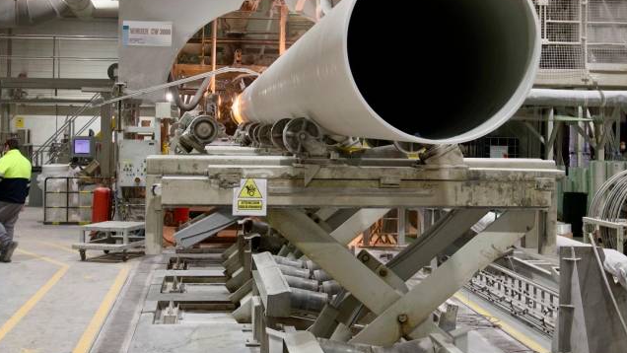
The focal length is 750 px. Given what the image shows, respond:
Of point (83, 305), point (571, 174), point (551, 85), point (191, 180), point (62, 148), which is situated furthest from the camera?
point (62, 148)

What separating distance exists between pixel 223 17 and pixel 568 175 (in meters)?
8.16

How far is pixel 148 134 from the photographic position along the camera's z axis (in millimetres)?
11947

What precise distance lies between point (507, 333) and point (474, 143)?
561 inches

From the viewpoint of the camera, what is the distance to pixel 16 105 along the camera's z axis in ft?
77.0

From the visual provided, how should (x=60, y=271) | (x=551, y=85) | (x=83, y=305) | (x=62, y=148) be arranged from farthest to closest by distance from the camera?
1. (x=62, y=148)
2. (x=551, y=85)
3. (x=60, y=271)
4. (x=83, y=305)

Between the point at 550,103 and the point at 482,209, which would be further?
the point at 550,103

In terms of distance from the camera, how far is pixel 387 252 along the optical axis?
36.1 ft

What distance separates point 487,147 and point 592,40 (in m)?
9.46

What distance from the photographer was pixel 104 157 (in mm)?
14574

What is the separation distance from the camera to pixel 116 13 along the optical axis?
63.0 ft

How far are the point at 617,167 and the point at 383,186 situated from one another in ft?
34.5

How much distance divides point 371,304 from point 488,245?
2.50 ft

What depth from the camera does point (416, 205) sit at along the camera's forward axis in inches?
156

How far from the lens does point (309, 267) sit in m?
7.33

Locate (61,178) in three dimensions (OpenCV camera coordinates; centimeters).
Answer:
(-519, 5, 1543)

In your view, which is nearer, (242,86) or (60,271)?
(60,271)

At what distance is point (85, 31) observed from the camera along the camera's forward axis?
24.3 meters

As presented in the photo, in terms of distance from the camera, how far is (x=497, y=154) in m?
19.2

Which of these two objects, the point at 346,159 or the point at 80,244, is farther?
the point at 80,244

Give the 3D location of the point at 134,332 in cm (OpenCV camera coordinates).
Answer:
(-164, 143, 690)

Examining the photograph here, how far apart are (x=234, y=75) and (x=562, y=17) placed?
22.6 feet

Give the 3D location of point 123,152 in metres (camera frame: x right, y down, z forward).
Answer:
(-2.95, -0.38, 11.63)
